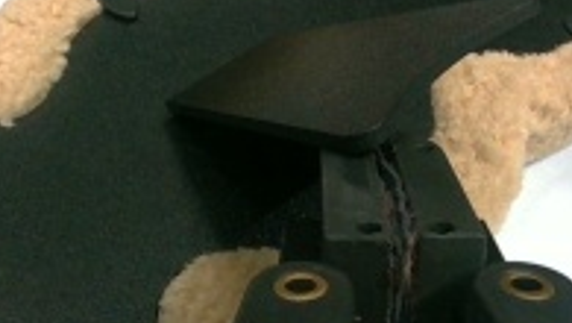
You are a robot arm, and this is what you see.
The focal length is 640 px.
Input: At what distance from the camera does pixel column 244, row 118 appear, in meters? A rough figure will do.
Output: The depth is 0.13 m.
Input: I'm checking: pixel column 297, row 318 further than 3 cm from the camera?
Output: yep
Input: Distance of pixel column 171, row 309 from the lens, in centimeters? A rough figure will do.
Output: 11 cm or so.
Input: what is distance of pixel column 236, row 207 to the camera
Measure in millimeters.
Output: I'd say 131 mm.
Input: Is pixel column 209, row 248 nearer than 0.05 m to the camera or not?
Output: nope
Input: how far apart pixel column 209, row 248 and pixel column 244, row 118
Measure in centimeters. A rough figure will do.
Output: Straight line: 3 cm.
